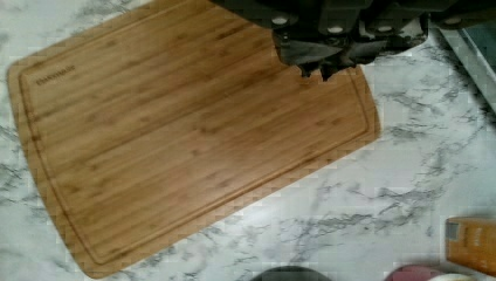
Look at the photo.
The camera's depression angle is 82 degrees.
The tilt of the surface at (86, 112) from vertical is 87 degrees.
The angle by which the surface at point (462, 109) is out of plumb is 90 degrees.
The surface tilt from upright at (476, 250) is 4 degrees.
